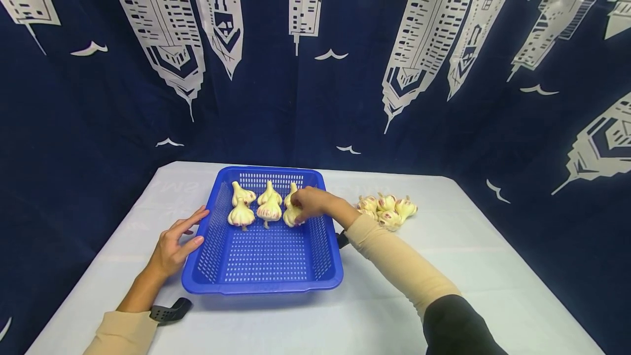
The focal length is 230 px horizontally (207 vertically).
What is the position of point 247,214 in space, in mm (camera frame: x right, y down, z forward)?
(-146, 97, 557)

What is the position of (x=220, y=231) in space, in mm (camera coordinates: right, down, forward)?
(-194, 131, 512)

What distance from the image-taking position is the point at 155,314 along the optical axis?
0.380 meters

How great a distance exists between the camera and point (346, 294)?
18.85 inches

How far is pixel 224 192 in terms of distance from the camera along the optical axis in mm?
580

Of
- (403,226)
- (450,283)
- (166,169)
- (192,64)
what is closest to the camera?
(450,283)

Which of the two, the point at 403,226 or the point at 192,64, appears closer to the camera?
the point at 192,64

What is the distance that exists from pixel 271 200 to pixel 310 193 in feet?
0.440

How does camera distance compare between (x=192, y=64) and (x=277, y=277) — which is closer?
(x=277, y=277)

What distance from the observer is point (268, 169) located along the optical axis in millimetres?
623

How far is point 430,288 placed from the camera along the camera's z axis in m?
0.328

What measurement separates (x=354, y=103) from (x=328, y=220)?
0.383 m

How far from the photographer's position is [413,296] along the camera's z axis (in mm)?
344

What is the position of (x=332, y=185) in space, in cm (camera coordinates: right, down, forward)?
(7.7, 2.7, 76.3)

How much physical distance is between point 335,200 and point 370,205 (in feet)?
0.677

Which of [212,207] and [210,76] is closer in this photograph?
[212,207]

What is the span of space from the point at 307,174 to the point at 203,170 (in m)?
0.373

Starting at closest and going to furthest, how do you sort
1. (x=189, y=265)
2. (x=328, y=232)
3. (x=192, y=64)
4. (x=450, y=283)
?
1. (x=450, y=283)
2. (x=189, y=265)
3. (x=328, y=232)
4. (x=192, y=64)

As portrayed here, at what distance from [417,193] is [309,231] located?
418 millimetres

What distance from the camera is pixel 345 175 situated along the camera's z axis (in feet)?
2.674

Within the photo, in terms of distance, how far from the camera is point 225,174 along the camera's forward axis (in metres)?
0.586

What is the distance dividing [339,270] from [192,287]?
239mm

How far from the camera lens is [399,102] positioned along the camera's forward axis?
26.08 inches
